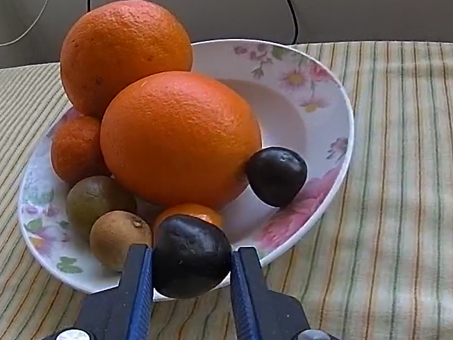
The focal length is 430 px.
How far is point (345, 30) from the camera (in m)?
0.465
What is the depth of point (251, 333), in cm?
8.3
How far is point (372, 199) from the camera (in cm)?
19.0
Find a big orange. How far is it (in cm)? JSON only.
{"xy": [178, 136], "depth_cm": 17.3}
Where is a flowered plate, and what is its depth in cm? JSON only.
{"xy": [301, 108], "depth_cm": 21.8}
